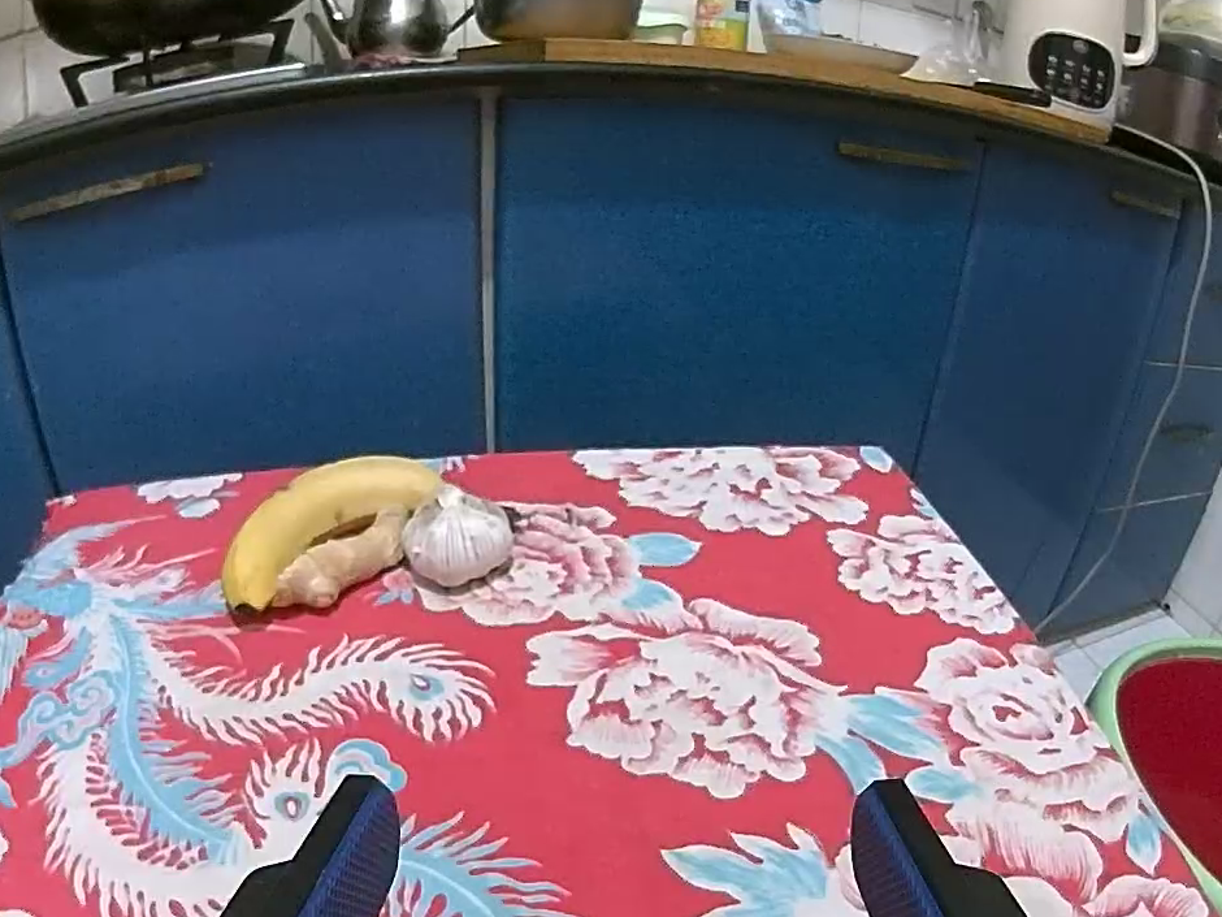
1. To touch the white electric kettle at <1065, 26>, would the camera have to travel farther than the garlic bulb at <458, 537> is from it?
Yes.
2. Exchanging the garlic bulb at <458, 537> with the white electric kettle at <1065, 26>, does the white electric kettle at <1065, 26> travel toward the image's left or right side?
Left.
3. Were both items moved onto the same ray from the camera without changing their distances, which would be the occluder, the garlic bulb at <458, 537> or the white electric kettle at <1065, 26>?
The garlic bulb.
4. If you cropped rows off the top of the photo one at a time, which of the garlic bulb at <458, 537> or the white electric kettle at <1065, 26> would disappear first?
The white electric kettle.
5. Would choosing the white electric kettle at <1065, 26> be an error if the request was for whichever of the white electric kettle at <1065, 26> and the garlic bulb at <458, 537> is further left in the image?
Yes.
